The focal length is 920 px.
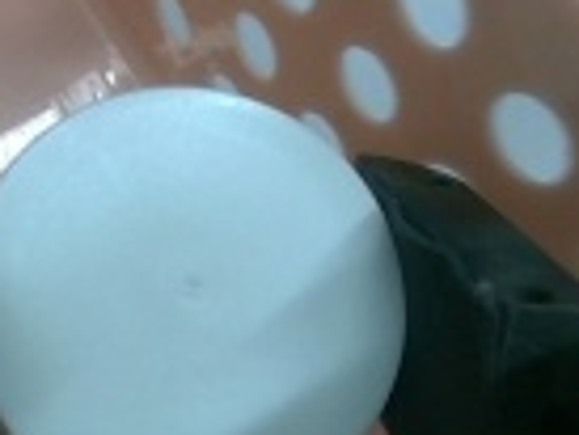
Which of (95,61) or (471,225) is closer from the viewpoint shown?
(471,225)

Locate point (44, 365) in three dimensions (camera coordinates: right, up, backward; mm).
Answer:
(-21, -13, -77)

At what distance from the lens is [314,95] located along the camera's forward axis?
112 millimetres

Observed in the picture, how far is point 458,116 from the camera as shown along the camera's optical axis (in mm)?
90

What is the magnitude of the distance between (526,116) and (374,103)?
0.069 feet

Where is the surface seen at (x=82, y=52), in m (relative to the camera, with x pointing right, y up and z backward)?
(-0.034, 0.027, -0.150)

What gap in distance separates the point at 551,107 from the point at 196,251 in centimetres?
3.2

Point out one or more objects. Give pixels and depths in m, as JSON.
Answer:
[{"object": "white bottle", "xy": [183, 301], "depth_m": 0.079}]

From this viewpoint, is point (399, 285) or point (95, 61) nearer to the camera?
point (399, 285)

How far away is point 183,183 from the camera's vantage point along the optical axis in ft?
0.275

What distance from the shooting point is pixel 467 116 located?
90 millimetres

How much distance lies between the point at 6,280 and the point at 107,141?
0.052ft

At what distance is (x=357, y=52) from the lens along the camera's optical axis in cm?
10.1

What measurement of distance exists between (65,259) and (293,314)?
0.067 feet

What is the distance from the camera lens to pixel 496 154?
0.286 ft

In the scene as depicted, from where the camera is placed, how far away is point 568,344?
0.224 ft

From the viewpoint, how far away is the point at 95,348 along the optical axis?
0.254ft
